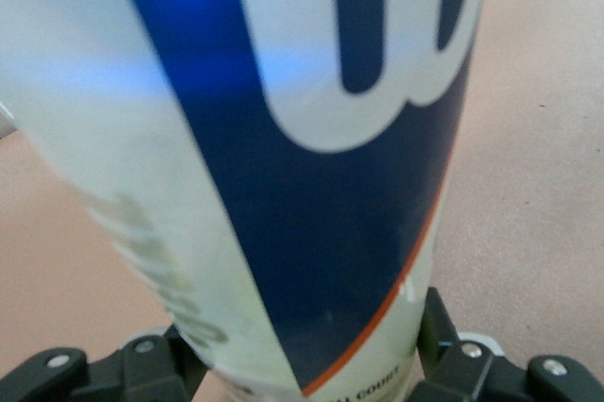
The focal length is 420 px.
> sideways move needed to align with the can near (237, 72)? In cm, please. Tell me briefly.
0.2 centimetres to the left.
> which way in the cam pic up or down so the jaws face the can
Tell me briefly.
Move the hand up.
